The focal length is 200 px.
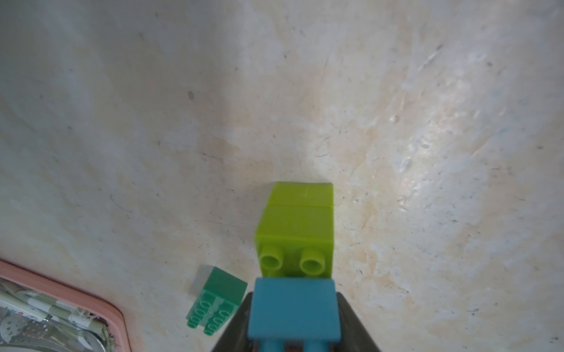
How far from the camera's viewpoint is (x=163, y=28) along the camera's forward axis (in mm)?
75

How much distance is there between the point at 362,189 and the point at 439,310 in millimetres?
115

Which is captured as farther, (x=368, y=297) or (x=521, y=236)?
(x=368, y=297)

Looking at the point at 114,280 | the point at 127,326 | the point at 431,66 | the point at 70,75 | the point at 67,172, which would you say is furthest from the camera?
the point at 127,326

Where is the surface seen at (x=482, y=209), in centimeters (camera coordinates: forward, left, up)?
(9.4, -9.2, -1.0)

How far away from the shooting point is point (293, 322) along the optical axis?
0.215ft

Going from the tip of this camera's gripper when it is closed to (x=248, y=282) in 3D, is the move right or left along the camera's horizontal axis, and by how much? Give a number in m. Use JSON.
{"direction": "left", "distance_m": 0.033}

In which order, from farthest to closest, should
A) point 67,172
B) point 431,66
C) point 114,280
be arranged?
point 114,280
point 67,172
point 431,66

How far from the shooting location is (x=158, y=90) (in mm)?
88

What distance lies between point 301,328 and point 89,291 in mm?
294

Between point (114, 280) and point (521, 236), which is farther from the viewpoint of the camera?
point (114, 280)

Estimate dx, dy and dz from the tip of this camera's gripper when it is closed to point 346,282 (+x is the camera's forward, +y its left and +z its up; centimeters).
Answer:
(4.5, -4.1, -1.3)

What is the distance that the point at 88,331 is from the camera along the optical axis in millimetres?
254

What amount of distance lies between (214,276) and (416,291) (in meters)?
0.14

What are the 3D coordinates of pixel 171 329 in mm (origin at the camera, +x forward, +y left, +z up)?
(246, 148, -167)

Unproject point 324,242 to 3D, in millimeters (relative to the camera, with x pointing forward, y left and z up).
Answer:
(73, -13, -19)

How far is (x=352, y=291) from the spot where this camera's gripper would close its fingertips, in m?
0.07

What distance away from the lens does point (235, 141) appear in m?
0.10

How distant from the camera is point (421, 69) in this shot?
7.0 cm

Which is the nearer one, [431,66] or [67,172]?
[431,66]

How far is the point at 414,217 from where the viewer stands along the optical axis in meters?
0.10

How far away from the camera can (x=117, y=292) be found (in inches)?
8.39

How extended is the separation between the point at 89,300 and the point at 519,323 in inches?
15.91

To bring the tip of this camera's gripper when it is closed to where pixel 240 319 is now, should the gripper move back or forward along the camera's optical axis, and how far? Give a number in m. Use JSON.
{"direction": "back", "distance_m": 0.023}

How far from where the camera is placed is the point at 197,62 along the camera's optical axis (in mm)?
80

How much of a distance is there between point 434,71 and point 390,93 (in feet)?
0.05

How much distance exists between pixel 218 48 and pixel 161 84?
0.104 feet
